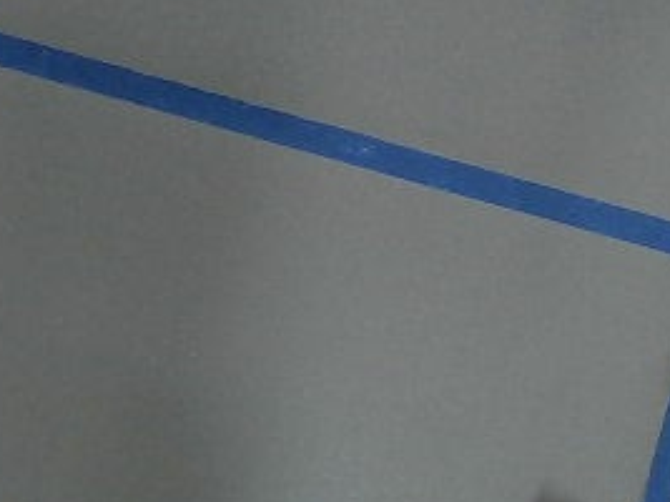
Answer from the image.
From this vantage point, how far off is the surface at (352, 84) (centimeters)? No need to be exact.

approx. 36 centimeters

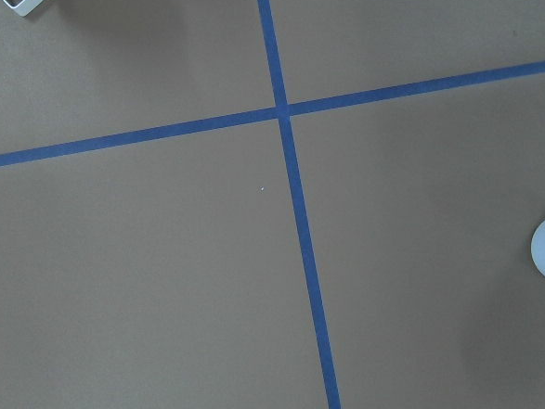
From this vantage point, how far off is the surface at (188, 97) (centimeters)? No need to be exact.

approx. 37 centimeters

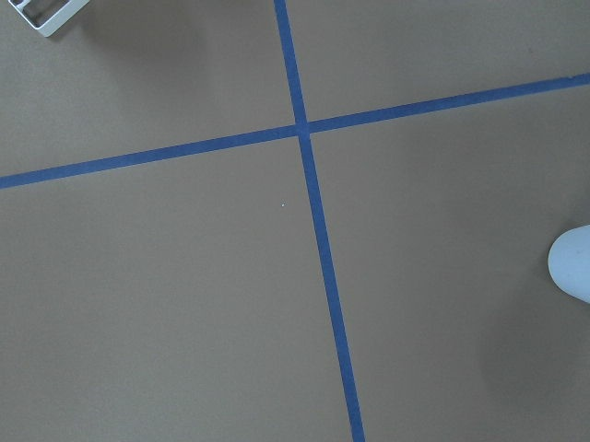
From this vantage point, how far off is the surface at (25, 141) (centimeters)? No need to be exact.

approx. 37 centimeters

